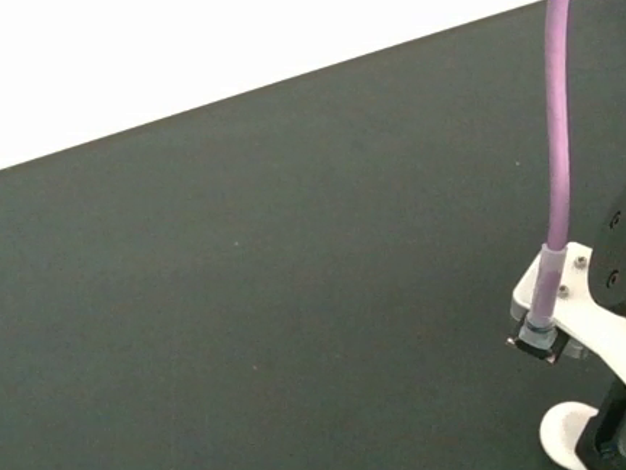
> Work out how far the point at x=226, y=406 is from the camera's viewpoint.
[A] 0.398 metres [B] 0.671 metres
[A]
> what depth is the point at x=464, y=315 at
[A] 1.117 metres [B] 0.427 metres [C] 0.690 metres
[B]
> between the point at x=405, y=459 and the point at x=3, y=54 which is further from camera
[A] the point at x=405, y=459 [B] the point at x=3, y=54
[B]
